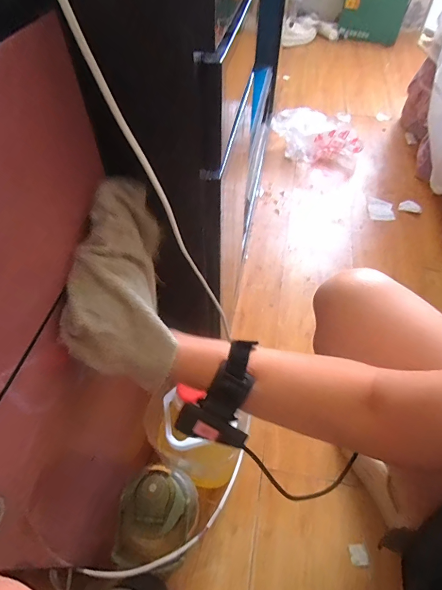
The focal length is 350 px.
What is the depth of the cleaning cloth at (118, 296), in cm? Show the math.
Edges: (139, 182), (103, 374)
Physical span ≈ 19.9 cm
Span in pixels = sqrt((139 - 103)^2 + (374 - 182)^2) = 195 px
Distance from the camera = focal length * physical span / span in pixels = 350 * 19.9 / 195 = 35.7 cm
